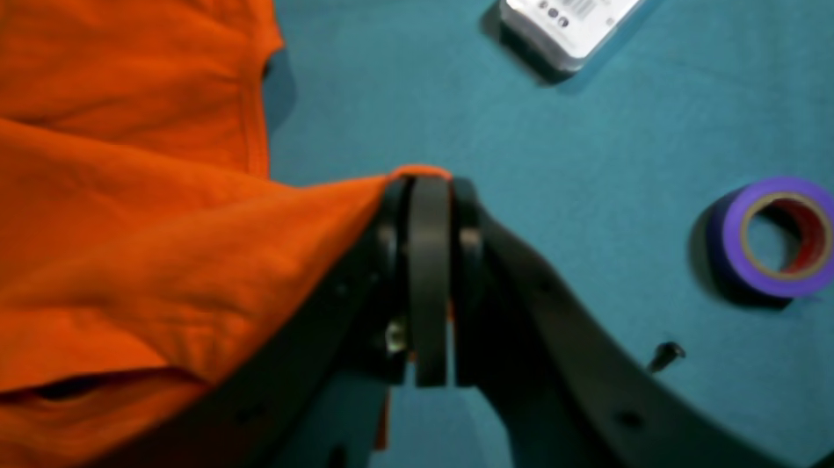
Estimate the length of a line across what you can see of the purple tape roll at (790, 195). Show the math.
Real size ≈ 5.1 cm
Edges: (765, 180), (789, 298)
Size in the image = √((789 − 765)² + (298 − 180)²) = 120 px
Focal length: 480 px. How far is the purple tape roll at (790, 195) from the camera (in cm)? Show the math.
Depth = focal length × real size ÷ size in the image = 480 × 5.1 ÷ 120 = 20.4 cm
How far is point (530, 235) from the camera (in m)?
0.222
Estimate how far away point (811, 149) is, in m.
0.222
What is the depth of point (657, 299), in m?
0.219
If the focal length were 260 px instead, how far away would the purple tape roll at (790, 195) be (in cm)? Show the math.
Depth = focal length × real size ÷ size in the image = 260 × 5.1 ÷ 120 = 11.1 cm
